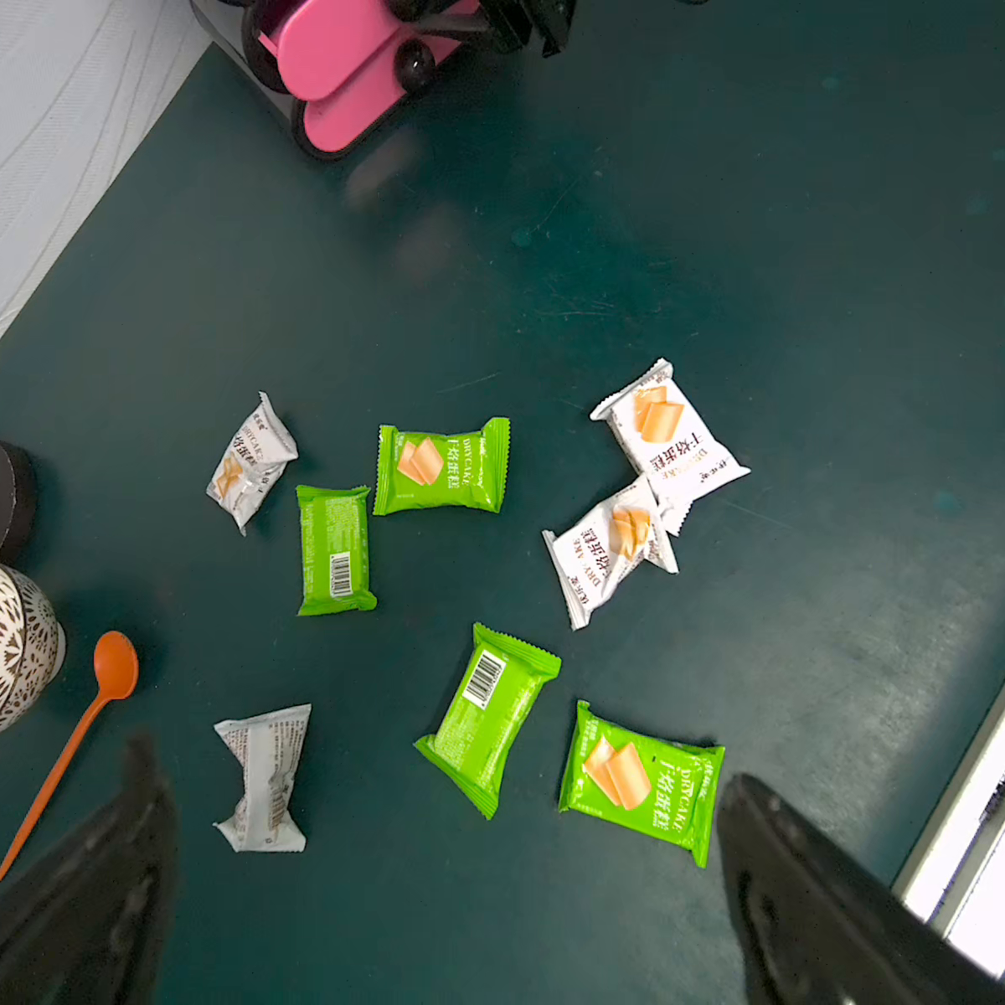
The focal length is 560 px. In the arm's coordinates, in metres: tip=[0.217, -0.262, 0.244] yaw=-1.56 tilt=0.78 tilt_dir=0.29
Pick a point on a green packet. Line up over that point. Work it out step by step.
Green packet: pixel (510, 667)
Where the gripper would land: (559, 702)
Offset right in the picture ≈ -0.024 m
Offset up in the picture ≈ 0.017 m
Picture right, in the arm's axes = (cos(yaw), sin(yaw)) = (cos(-1.56), sin(-1.56)) = (0.011, -1.000)
Picture up, in the arm's axes = (-sin(yaw), cos(yaw)) = (1.000, 0.011)
Move = offset right * picture right + offset up * picture up = -0.024 * (0.011, -1.000) + 0.017 * (1.000, 0.011) = (0.017, 0.024) m
New position = tip + move = (0.217, -0.262) + (0.017, 0.024) = (0.234, -0.238) m
Distance to move = sqrt(0.017^2 + 0.024^2) = 0.029 m
Lined up before the move (within 0.02 m)? 0.029 >= 0.02, so no
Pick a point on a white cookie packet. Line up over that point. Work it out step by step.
White cookie packet: pixel (259, 451)
Where the gripper would land: (559, 702)
Offset right in the picture ≈ -0.189 m
Offset up in the picture ≈ 0.147 m
Picture right, in the arm's axes = (cos(yaw), sin(yaw)) = (cos(-1.56), sin(-1.56)) = (0.011, -1.000)
Picture up, in the arm's axes = (-sin(yaw), cos(yaw)) = (1.000, 0.011)
Move = offset right * picture right + offset up * picture up = -0.189 * (0.011, -1.000) + 0.147 * (1.000, 0.011) = (0.145, 0.191) m
New position = tip + move = (0.217, -0.262) + (0.145, 0.191) = (0.362, -0.071) m
Distance to move = sqrt(0.145^2 + 0.191^2) = 0.240 m
Lined up before the move (within 0.02 m)? 0.240 >= 0.02, so no
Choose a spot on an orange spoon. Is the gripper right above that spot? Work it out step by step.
Orange spoon: pixel (114, 651)
Where the gripper would land: (559, 702)
Offset right in the picture ≈ -0.290 m
Offset up in the picture ≈ 0.026 m
Picture right, in the arm's axes = (cos(yaw), sin(yaw)) = (cos(-1.56), sin(-1.56)) = (0.011, -1.000)
Picture up, in the arm's axes = (-sin(yaw), cos(yaw)) = (1.000, 0.011)
Move = offset right * picture right + offset up * picture up = -0.290 * (0.011, -1.000) + 0.026 * (1.000, 0.011) = (0.023, 0.290) m
New position = tip + move = (0.217, -0.262) + (0.023, 0.290) = (0.240, 0.028) m
Distance to move = sqrt(0.023^2 + 0.290^2) = 0.291 m
Lined up (within 0.02 m)? 0.291 >= 0.02, so no
